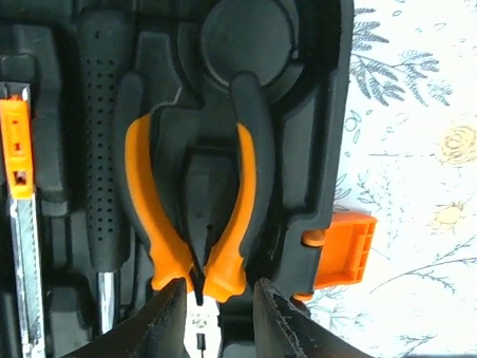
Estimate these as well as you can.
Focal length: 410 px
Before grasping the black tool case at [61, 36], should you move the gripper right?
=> No
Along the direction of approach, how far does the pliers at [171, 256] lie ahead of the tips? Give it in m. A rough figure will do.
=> Looks like 0.02 meters.
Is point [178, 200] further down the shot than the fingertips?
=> No.
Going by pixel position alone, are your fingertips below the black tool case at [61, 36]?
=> Yes.
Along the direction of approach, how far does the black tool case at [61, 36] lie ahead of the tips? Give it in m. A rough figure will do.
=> I'd say 0.07 meters.
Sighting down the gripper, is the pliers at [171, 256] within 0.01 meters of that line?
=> No
